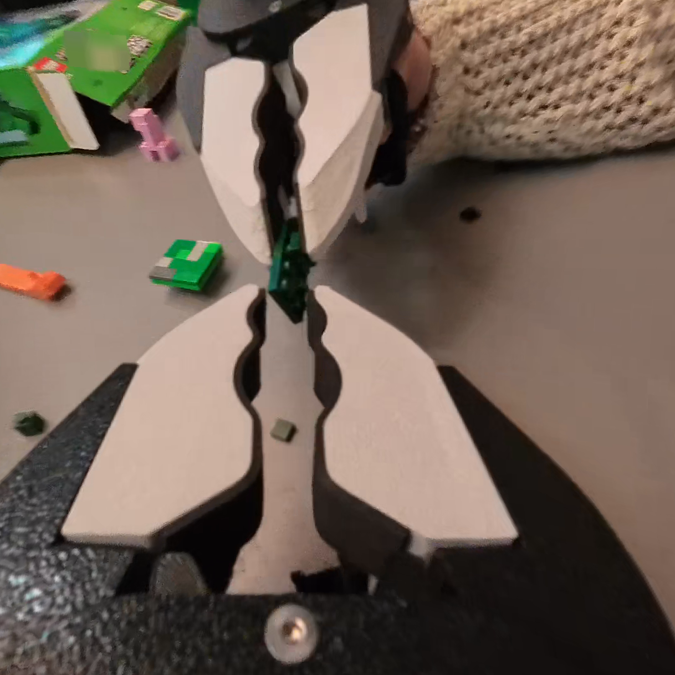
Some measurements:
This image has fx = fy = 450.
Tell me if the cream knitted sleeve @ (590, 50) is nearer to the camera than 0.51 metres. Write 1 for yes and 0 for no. 1
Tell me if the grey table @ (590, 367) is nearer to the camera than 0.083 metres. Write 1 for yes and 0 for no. 0
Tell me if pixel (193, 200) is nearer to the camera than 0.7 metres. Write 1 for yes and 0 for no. 1
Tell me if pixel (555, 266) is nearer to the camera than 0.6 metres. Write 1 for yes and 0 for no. 1
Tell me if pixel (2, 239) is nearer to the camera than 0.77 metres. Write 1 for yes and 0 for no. 1
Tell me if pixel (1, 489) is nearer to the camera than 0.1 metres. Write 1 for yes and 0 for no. 1
